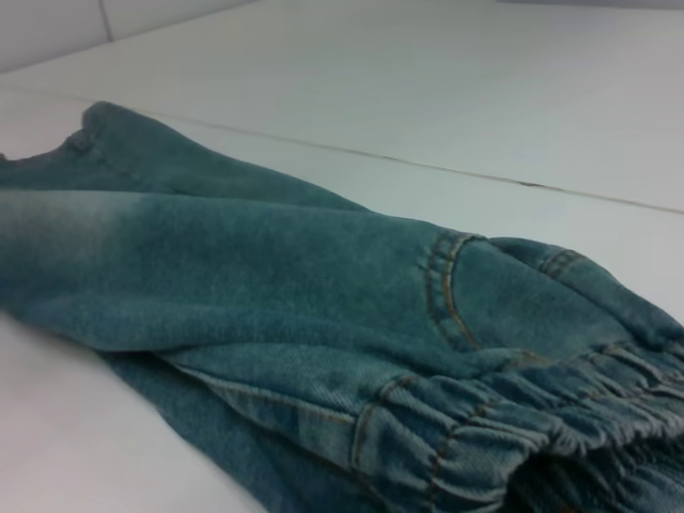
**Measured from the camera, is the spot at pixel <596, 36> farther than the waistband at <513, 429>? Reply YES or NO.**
YES.

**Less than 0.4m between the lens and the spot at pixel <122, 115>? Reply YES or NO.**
NO.

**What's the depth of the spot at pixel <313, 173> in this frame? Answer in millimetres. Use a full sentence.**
The spot at pixel <313, 173> lies at roughly 468mm from the camera.

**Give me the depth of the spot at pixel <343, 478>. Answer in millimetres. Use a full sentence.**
In this image, the depth of the spot at pixel <343, 478> is roughly 198mm.

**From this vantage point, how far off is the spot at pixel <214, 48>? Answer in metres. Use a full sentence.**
The camera is separated from the spot at pixel <214, 48> by 0.843m.

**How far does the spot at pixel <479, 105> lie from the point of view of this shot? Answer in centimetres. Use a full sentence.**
The estimated depth of the spot at pixel <479, 105> from the camera is 57.6cm.

